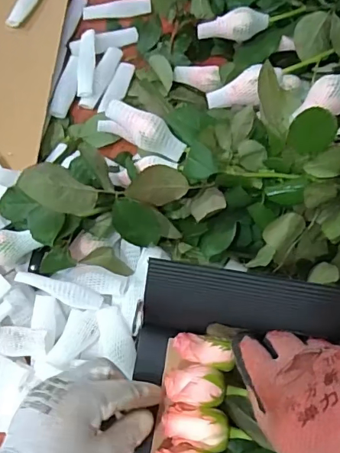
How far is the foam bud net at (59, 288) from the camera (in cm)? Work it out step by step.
Edges: (16, 273), (102, 307)
Real size ≈ 8.9 cm
Size in the image = √((102 - 16)² + (307 - 273)²) = 92 px
Focal length ≈ 460 px
Depth = focal length × real size / size in the image = 460 × 8.9 / 92 = 44.5 cm
